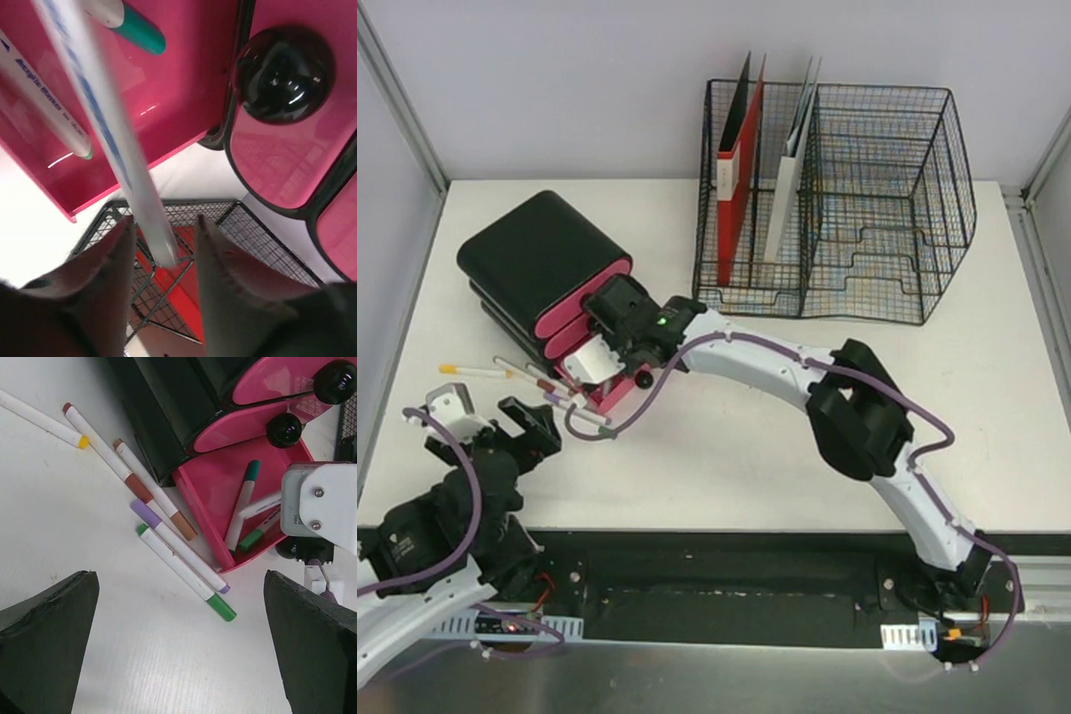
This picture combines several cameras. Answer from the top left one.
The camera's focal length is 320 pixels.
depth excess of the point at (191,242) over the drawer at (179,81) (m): 0.213
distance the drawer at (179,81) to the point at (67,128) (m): 0.074
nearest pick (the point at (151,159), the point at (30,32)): point at (30,32)
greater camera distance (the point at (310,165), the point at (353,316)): point at (310,165)
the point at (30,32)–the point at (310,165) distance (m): 0.124
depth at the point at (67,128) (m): 0.157
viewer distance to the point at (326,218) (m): 0.144
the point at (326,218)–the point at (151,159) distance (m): 0.097
